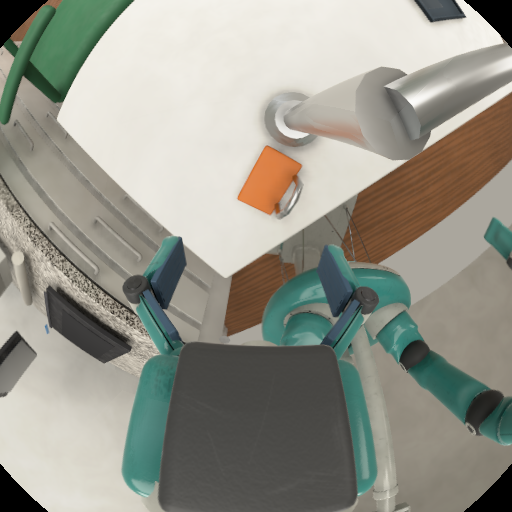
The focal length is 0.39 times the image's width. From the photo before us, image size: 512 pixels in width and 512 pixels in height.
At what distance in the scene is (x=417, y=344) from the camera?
0.408 m

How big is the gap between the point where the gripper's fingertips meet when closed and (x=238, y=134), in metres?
0.239

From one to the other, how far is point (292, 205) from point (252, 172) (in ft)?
0.306

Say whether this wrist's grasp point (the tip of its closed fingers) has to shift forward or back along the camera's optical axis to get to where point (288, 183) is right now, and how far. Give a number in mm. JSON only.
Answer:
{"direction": "forward", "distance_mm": 181}

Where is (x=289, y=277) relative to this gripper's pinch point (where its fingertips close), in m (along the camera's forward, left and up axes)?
(1.480, -0.279, -0.179)

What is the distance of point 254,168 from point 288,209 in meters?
0.094

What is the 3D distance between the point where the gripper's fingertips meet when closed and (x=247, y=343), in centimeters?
10.0

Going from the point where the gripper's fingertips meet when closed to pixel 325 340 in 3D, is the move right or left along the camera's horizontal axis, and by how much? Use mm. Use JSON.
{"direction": "right", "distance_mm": 32}

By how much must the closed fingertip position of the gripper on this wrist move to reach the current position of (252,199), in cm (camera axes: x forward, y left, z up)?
(20.2, 0.4, 9.7)

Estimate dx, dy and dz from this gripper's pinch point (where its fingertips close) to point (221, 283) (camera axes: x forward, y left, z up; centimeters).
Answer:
(94.1, 18.8, -15.3)

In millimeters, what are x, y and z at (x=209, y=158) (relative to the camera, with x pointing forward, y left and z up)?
(301, 78, 164)

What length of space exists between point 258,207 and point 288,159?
0.101 metres

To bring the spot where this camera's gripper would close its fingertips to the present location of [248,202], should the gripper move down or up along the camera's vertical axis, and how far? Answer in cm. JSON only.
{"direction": "up", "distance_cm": 9.3}

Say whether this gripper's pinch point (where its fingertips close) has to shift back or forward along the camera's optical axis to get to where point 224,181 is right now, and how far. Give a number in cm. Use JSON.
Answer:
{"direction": "forward", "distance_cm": 19.0}

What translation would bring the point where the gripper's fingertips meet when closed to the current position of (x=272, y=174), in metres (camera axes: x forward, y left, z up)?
(0.173, -0.029, 0.133)

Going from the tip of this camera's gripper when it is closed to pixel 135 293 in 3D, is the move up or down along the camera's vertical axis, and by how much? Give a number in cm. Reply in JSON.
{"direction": "down", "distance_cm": 2.0}

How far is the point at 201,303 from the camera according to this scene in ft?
2.829

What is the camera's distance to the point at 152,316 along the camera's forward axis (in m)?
0.076

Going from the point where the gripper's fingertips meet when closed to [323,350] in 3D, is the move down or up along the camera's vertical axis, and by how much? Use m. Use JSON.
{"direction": "down", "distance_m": 0.020}

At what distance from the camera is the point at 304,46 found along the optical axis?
174 millimetres
